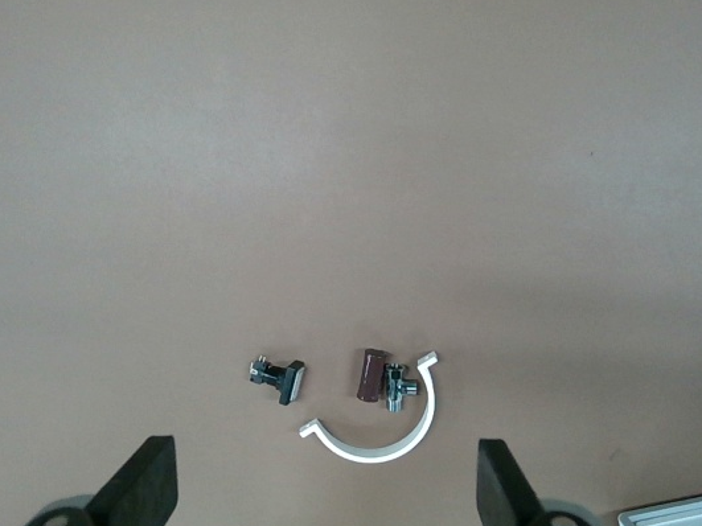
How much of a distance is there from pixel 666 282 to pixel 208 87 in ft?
1.996

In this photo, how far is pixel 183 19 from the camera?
2.021 ft

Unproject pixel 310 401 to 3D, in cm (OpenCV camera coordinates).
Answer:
(-5.3, 17.9, 66.1)

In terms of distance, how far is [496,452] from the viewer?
13.9 centimetres

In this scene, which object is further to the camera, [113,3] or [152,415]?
[152,415]

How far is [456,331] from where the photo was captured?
641 millimetres

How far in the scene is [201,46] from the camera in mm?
619

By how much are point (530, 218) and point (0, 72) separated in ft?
2.209

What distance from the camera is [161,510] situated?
0.455 feet

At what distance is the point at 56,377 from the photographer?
0.676 metres

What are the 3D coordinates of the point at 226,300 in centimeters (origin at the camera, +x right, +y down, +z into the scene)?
(-15.8, 4.8, 65.2)

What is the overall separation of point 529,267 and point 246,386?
0.389 meters

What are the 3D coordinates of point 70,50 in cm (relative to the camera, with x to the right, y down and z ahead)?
(-34.0, -25.8, 62.8)

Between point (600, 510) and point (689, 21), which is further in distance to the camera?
point (600, 510)

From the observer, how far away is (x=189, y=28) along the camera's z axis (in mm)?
617

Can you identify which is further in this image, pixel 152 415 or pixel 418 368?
pixel 152 415

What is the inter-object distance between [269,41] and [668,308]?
0.585m

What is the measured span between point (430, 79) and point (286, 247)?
266 mm

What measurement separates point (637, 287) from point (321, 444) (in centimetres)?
44.6

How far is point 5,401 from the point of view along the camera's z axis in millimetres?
683

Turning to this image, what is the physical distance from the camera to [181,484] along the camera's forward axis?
0.683m
